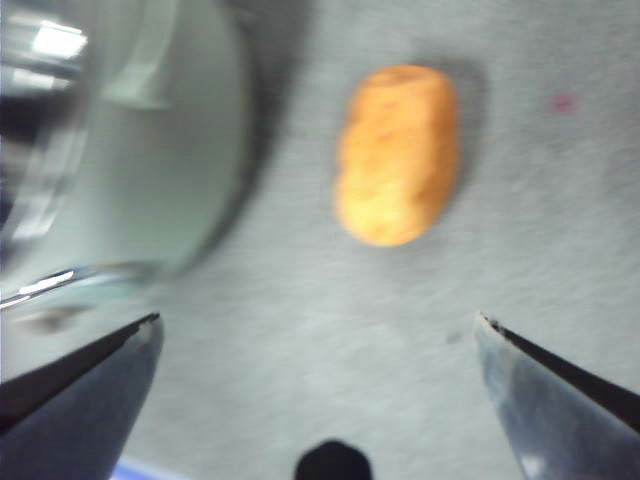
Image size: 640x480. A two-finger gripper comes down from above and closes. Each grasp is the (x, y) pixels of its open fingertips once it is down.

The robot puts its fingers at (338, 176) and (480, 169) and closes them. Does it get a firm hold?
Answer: Yes

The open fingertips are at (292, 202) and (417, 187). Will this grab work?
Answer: No

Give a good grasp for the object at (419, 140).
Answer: [[338, 171], [486, 159]]

